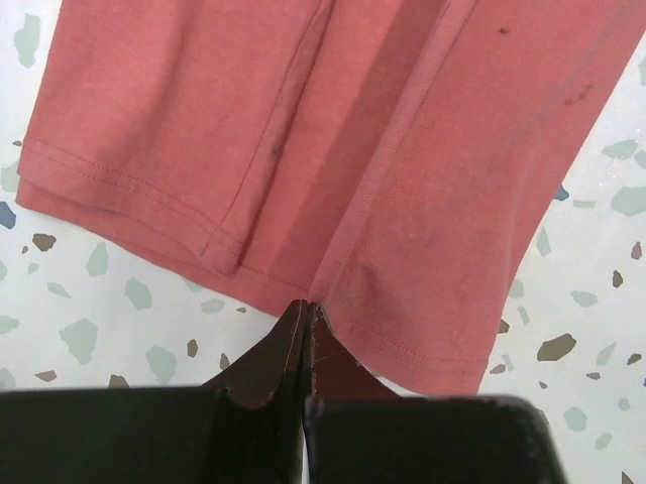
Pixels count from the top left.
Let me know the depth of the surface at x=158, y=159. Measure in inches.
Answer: 8.2 inches from the camera.
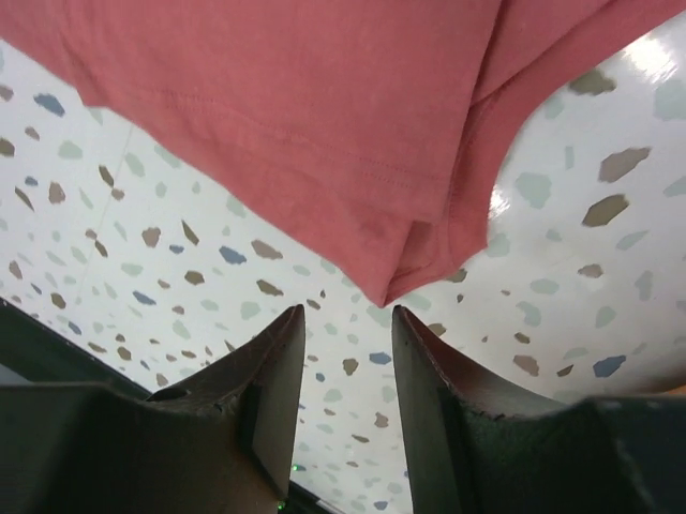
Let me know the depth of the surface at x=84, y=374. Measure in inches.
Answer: 16.3 inches from the camera.
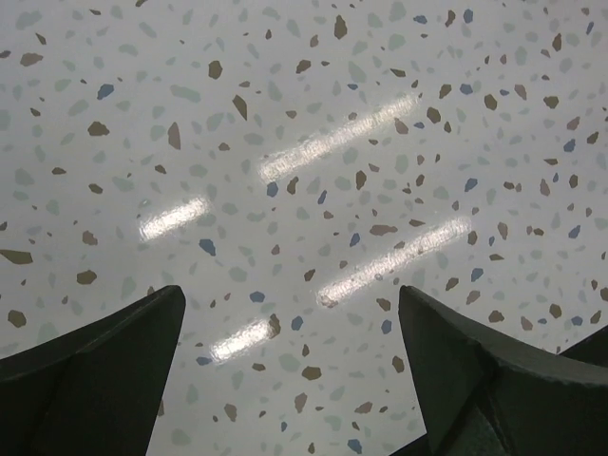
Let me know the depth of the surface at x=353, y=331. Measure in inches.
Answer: 16.0 inches from the camera.
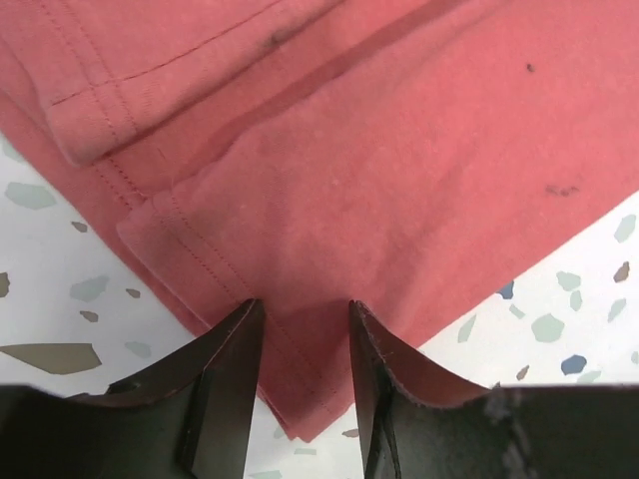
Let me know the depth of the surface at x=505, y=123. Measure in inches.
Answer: 6.0 inches from the camera.
